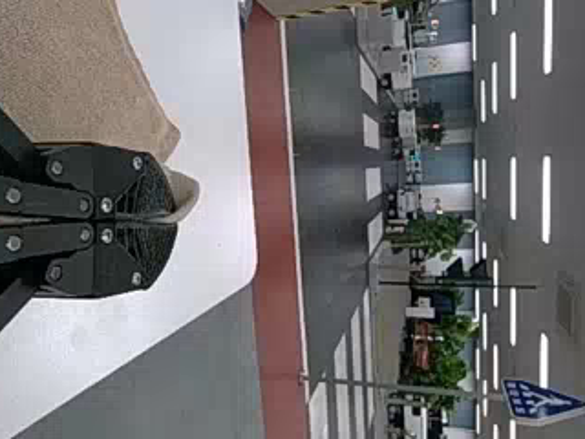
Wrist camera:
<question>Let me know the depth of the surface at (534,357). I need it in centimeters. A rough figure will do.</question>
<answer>About 652 cm</answer>
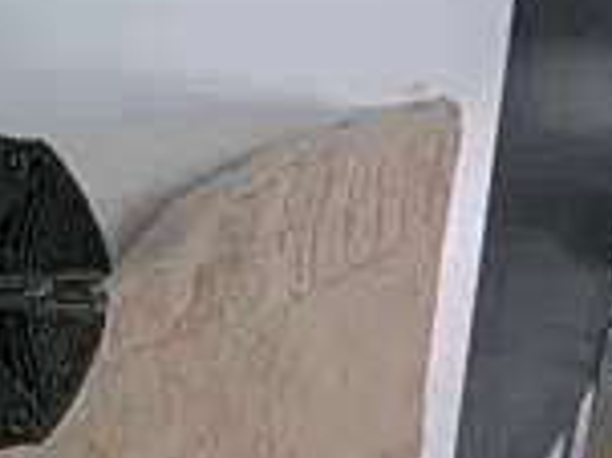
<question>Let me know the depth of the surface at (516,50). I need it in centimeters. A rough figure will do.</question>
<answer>About 334 cm</answer>
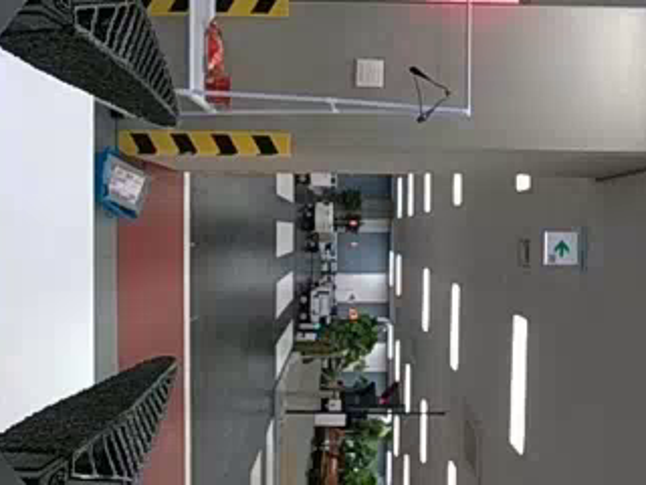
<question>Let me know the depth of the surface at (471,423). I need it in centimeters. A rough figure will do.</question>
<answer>About 546 cm</answer>
